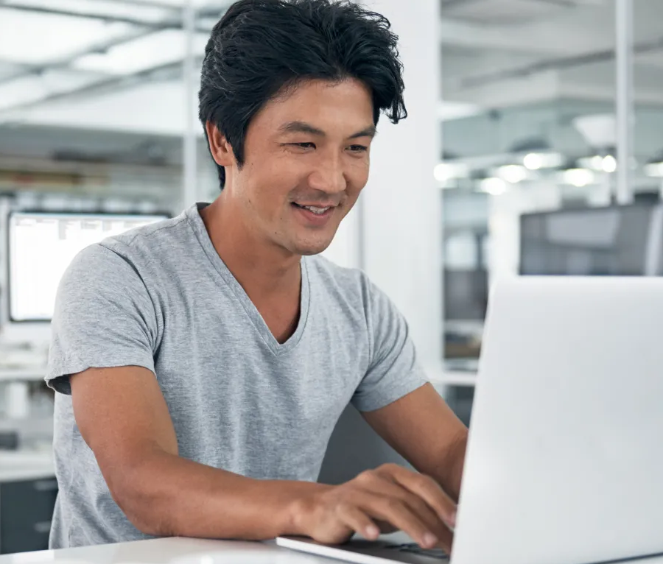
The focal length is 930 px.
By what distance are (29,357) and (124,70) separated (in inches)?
266

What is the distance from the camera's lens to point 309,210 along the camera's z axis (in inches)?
48.6

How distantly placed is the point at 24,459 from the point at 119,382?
89.2 inches

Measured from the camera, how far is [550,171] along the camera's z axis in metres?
10.4

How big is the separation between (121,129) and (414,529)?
1152cm

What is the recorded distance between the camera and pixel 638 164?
5.33 metres

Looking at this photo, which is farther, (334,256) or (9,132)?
(9,132)

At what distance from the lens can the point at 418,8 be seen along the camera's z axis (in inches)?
95.2

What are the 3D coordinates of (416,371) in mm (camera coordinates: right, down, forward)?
(133, 140, 1459)

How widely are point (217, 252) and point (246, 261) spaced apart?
5 cm

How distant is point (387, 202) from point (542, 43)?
225 inches

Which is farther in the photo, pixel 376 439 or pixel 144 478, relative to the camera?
pixel 376 439

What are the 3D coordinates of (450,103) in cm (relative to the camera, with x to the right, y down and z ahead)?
(122, -184, 960)

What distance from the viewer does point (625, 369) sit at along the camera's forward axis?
784mm

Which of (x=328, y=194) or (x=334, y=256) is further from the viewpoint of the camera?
(x=334, y=256)

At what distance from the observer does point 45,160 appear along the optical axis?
12261 millimetres

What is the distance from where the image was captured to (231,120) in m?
1.27

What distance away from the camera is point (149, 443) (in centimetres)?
101

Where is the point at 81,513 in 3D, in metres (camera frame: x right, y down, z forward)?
(-0.34, 0.32, 1.27)

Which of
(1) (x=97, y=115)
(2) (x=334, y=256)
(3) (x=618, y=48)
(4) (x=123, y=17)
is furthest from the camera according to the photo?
(1) (x=97, y=115)

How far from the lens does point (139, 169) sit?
13291 millimetres

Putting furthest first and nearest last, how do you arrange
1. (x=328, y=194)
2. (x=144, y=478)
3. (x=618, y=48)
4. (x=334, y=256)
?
1. (x=618, y=48)
2. (x=334, y=256)
3. (x=328, y=194)
4. (x=144, y=478)

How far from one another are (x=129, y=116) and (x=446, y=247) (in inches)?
169
